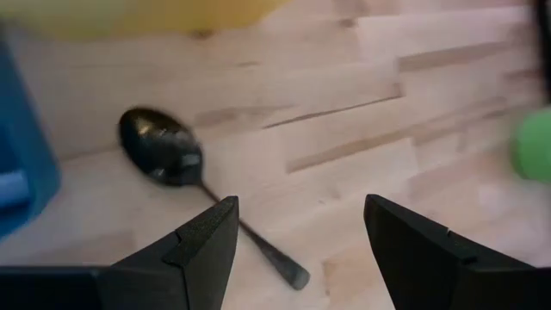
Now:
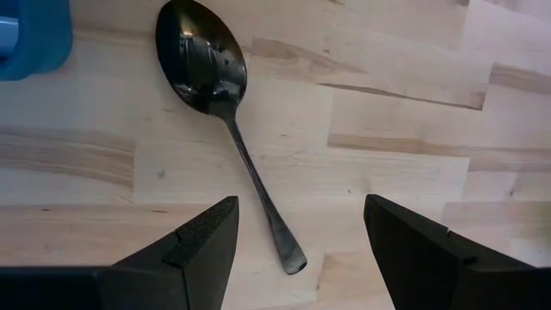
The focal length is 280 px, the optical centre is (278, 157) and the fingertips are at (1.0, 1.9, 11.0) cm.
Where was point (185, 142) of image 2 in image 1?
[172, 215]
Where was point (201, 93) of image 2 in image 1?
[171, 170]
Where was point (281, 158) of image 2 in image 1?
[254, 196]
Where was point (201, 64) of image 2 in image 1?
[163, 150]
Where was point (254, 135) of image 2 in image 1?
[225, 187]
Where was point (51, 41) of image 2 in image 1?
[47, 181]
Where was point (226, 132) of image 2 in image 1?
[201, 193]
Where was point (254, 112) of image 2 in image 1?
[219, 167]
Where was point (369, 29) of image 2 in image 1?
[285, 72]
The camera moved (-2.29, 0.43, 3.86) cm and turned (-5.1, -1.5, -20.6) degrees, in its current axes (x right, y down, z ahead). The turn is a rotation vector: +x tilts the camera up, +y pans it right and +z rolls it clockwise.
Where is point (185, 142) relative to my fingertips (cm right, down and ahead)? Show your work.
Match in image 1: (172, 215)
Lens distortion: small
With the camera's turn undone = (172, 215) rotated by (5.1, 1.5, 20.6) degrees = (172, 151)
Parallax in x = 172 − 185 = -13 px
Pixels from centre = 172 − 278 = -106 px
Depth = (focal length × move right − pixels from centre × move ahead) / parallax = (280 × (-2.29) − (-106) × 3.86) / (-13) = (-641.2 − (-409.16)) / (-13) = -232.04 / (-13) = 17.8 cm
Right of the camera = (x − centre x) × depth / focal length = (185 − 278) × 17.8 / 280 = -5.9 cm
Down from the camera = (y − centre y) × depth / focal length = (142 − 157) × 17.8 / 280 = -1.0 cm
From the fingertips = (right, down, depth) − fingertips = (-5.9, -1.0, 17.8) − (1.0, 1.9, 11.0) = (-6.9, -2.9, 6.8) cm
Would the fingertips close on that exact spot? no
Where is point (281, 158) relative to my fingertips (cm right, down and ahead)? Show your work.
Match in image 1: (254, 196)
Lens distortion: small
With the camera's turn undone = (254, 196) rotated by (5.1, 1.5, 20.6) degrees = (254, 162)
Parallax in x = 254 − 281 = -27 px
Pixels from centre = 254 − 278 = -24 px
Depth = (focal length × move right − pixels from centre × move ahead) / parallax = (280 × (-2.29) − (-24) × 3.86) / (-27) = (-641.2 − (-92.64)) / (-27) = -548.56 / (-27) = 20.3 cm
Right of the camera = (x − centre x) × depth / focal length = (281 − 278) × 20.3 / 280 = 0.2 cm
Down from the camera = (y − centre y) × depth / focal length = (158 − 157) × 20.3 / 280 = 0.1 cm
From the fingertips = (right, down, depth) − fingertips = (0.2, 0.1, 20.3) − (1.0, 1.9, 11.0) = (-0.8, -1.8, 9.3) cm
Would the fingertips close on that exact spot? no
